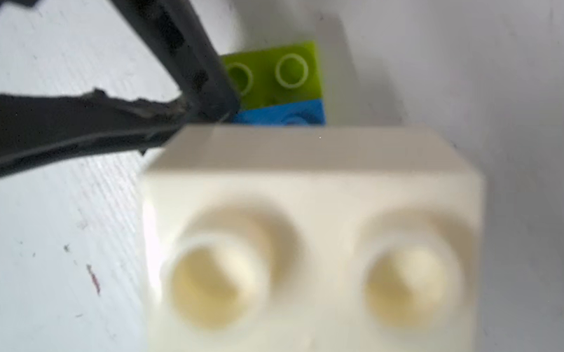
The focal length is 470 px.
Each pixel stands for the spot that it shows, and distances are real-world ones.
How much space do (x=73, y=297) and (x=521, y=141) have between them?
0.516ft

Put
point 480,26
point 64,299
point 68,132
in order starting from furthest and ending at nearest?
point 64,299, point 480,26, point 68,132

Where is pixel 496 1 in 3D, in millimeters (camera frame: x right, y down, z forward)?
(69, -52, 143)

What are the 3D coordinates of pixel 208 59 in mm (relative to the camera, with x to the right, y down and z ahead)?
(-15, -22, 94)

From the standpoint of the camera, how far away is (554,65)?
145 millimetres

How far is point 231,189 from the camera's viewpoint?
5.9 cm

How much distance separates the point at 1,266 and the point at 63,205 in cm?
3.0

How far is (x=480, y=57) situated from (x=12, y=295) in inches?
6.90

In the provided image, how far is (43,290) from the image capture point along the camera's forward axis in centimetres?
17.2

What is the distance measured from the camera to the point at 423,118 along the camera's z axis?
15.0 cm

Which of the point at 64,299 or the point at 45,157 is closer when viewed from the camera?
the point at 45,157

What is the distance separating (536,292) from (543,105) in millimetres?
56

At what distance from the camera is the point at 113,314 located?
6.72 inches

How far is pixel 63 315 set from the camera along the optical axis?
6.79 inches

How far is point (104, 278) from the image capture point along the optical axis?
0.169m

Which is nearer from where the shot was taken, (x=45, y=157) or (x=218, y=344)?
(x=218, y=344)

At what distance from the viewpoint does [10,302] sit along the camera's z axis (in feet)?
0.570

